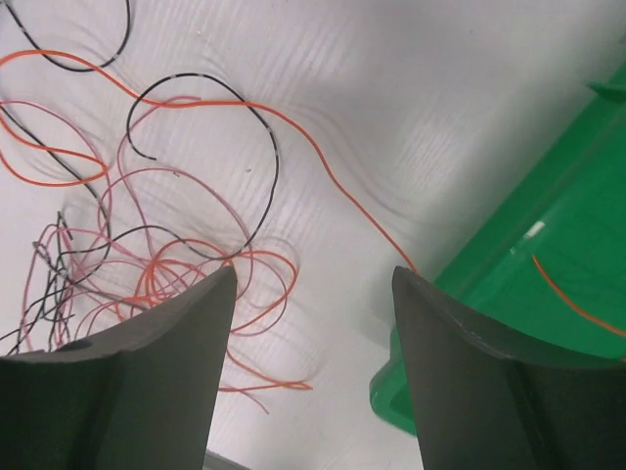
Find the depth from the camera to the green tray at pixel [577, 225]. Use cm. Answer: 24.6
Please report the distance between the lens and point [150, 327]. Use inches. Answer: 3.5
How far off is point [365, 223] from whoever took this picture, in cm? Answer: 25.8
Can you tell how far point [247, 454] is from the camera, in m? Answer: 0.358
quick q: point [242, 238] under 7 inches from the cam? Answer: nope
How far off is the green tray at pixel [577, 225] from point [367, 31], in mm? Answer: 178
